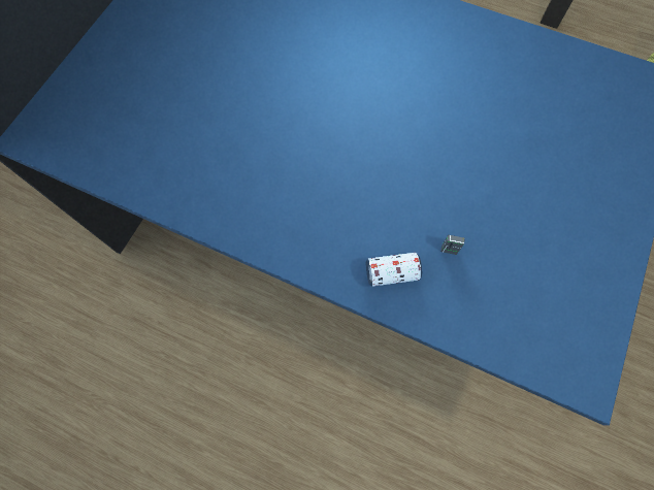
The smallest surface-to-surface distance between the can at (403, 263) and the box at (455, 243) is 7 cm.
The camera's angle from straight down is 21 degrees.
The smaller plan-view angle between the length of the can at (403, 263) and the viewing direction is 85 degrees.
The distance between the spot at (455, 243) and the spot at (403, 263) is 13 cm.
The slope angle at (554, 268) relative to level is 0 degrees.
